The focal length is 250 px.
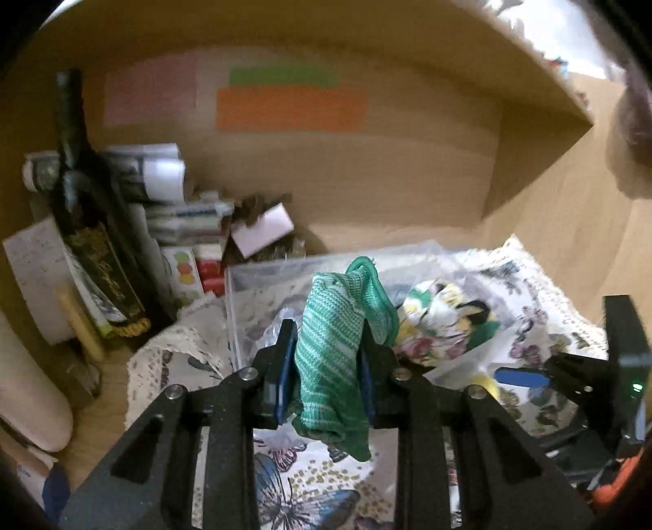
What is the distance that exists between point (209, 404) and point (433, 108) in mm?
454

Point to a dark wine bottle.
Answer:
(94, 228)

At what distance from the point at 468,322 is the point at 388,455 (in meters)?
0.134

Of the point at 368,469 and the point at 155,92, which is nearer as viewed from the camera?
the point at 368,469

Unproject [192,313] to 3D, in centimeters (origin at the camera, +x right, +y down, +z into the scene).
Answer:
(-12.6, 4.7, 21.0)

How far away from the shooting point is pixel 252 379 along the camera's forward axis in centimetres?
7.4

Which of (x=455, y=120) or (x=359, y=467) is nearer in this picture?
(x=359, y=467)

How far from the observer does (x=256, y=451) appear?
0.149 metres

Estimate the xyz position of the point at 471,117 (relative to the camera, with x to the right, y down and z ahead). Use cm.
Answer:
(26.8, -27.1, 34.7)

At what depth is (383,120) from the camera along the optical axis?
1.069 ft

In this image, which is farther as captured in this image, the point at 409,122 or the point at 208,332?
the point at 409,122

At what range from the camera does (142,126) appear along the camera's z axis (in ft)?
0.752

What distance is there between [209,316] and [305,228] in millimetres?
217

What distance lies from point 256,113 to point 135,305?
0.877 feet

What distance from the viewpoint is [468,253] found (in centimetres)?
42.7

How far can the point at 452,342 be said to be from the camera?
0.187 metres

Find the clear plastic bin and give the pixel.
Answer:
(245, 281)

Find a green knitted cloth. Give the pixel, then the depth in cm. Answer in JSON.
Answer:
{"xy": [338, 351], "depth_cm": 8.8}

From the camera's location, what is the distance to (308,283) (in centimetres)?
30.8

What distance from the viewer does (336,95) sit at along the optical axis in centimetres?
28.9
